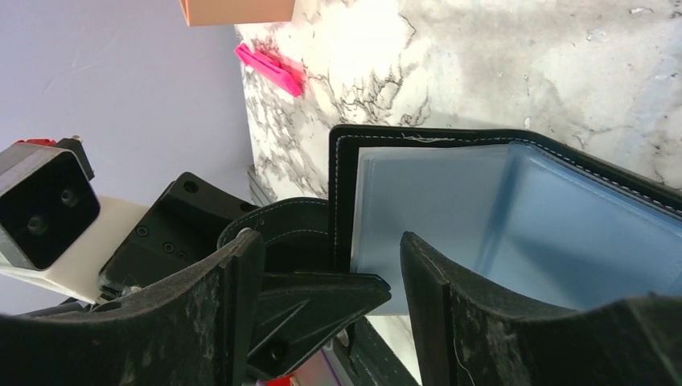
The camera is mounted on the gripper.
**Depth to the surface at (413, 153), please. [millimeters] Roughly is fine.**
approximately 131mm

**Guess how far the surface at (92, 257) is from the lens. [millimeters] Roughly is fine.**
approximately 174mm

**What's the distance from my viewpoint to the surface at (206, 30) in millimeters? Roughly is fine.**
approximately 513mm

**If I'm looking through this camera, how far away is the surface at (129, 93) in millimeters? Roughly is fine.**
approximately 503mm

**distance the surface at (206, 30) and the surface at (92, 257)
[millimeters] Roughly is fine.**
approximately 443mm

